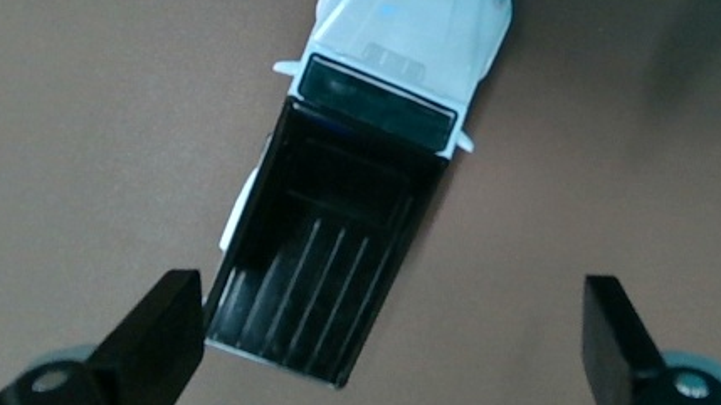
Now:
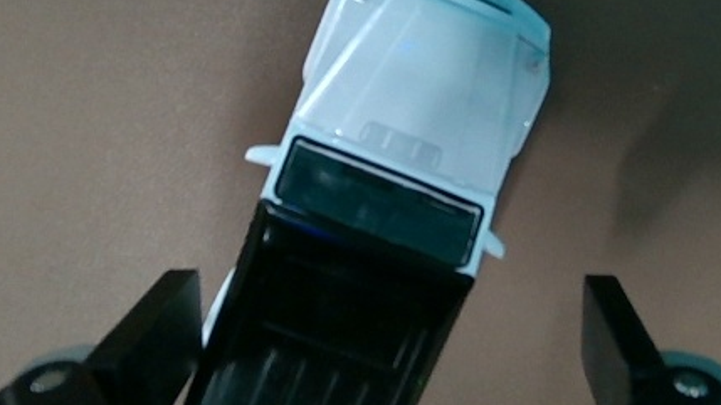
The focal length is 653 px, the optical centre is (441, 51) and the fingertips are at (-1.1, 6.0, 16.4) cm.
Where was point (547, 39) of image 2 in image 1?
out of view
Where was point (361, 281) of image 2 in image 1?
[365, 160]
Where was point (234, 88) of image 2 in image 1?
[257, 24]
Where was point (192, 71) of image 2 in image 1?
[222, 9]
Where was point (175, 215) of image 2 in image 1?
[206, 130]
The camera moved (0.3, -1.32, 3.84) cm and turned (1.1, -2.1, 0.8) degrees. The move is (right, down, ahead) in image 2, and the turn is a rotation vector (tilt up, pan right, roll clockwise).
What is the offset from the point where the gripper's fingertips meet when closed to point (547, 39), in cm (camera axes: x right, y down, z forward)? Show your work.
Match in image 1: out of view, so can't triangulate
Depth ≈ 15.0 cm
Right of the camera = (x − centre x) × depth ÷ focal length = (547 − 441) × 15.0 ÷ 653 = 2.4 cm
Down from the camera = (y − centre y) × depth ÷ focal length = (39 − 51) × 15.0 ÷ 653 = -0.3 cm
From the fingertips = (right, down, depth) − fingertips = (2.4, -0.3, 15.0) − (-1.1, 6.0, 16.4) = (3.5, -6.3, -1.4) cm
Is that point where the fingertips would close? no
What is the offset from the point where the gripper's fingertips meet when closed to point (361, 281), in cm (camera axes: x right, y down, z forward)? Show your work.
Match in image 1: (365, 160)
Lens distortion: small
Corrected for the turn = (365, 160) rotated by (-1.1, 2.1, -0.8) degrees = (391, 173)
Disparity in y = 173 − 281 = -108 px
Pixels from centre = 173 − 51 = 122 px
Depth = (focal length × move down − pixels from centre × move ahead) ÷ disparity = (653 × (-1.32) − 122 × 3.84) ÷ (-108) = (-861.96 − 468.48) ÷ (-108) = -1330.44 ÷ (-108) = 12.3 cm
Right of the camera = (x − centre x) × depth ÷ focal length = (361 − 441) × 12.3 ÷ 653 = -1.5 cm
Down from the camera = (y − centre y) × depth ÷ focal length = (281 − 51) × 12.3 ÷ 653 = 4.3 cm
From the fingertips = (right, down, depth) − fingertips = (-1.5, 4.3, 12.3) − (-1.1, 6.0, 16.4) = (-0.4, -1.7, -4.1) cm
Is that point where the fingertips would close? no
